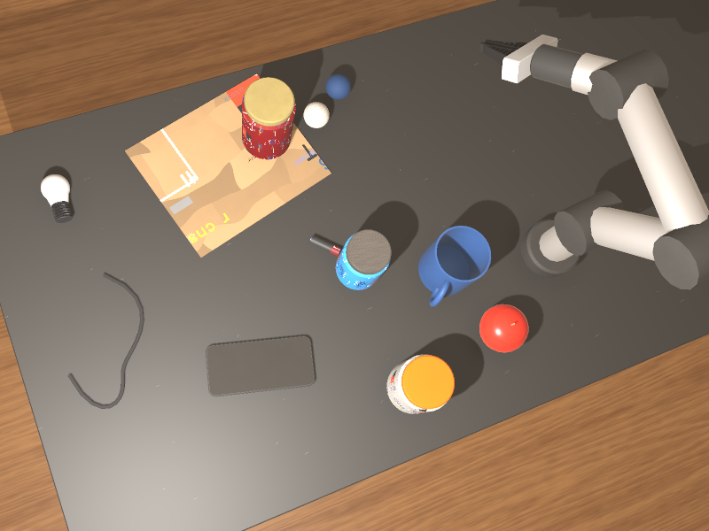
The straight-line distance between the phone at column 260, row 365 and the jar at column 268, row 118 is 0.372 m.
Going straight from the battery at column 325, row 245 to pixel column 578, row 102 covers 0.543 m.
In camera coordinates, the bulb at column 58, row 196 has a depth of 1.085 m.
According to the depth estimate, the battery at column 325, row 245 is 1.153 m from the camera.
